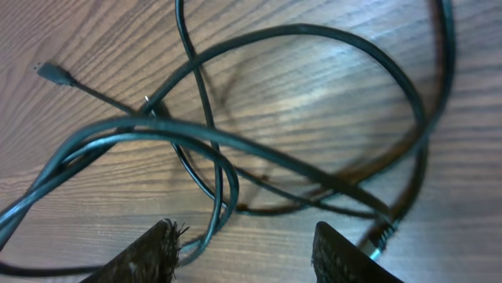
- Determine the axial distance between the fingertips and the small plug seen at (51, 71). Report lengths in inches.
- About 7.3 in along the axis.
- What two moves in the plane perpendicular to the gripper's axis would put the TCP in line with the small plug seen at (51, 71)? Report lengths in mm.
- It's 201 mm left and 28 mm up.
